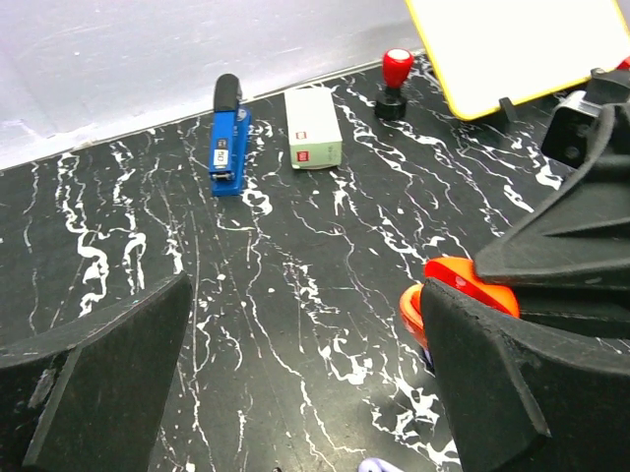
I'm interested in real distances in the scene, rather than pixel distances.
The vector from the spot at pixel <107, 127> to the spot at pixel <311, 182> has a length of 28.7cm.
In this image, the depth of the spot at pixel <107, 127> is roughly 49.9cm.
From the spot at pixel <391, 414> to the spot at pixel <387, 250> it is 14.6cm.
